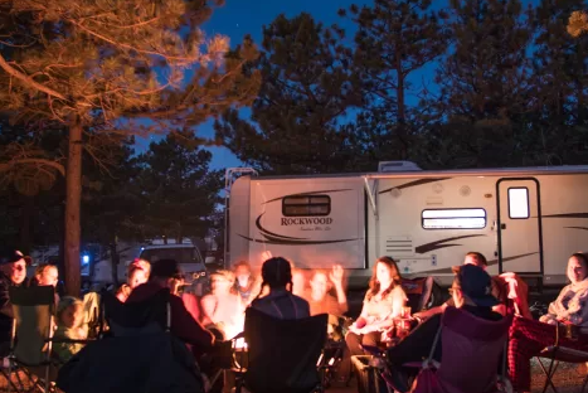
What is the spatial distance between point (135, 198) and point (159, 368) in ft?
81.8

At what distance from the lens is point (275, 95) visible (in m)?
19.7

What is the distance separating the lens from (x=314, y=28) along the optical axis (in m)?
20.0

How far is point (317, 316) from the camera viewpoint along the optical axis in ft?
13.6

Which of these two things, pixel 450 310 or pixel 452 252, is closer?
pixel 450 310

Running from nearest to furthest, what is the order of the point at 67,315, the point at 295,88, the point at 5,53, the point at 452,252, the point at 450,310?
the point at 450,310 → the point at 67,315 → the point at 452,252 → the point at 5,53 → the point at 295,88

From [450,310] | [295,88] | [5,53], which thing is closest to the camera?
[450,310]

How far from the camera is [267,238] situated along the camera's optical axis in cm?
1165

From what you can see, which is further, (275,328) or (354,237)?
(354,237)

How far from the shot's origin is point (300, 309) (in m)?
4.44

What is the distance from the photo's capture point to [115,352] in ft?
13.7

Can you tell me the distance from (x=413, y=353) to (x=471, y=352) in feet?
1.41

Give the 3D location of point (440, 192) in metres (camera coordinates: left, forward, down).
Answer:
(-2.24, 11.30, -0.07)

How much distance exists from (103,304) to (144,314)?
0.93 ft

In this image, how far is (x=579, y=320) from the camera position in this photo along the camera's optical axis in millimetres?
5504

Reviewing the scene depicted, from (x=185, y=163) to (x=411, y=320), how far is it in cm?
3611

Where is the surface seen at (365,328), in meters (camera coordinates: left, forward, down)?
(-0.56, 5.79, 1.03)

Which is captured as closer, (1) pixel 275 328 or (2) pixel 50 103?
(1) pixel 275 328

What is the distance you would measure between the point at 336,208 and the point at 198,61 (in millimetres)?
4907

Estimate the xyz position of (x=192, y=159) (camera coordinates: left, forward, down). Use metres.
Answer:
(5.65, 41.23, -2.06)

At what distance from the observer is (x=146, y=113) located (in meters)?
9.91

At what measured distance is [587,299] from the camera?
218 inches

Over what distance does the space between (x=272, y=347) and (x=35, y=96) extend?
460cm
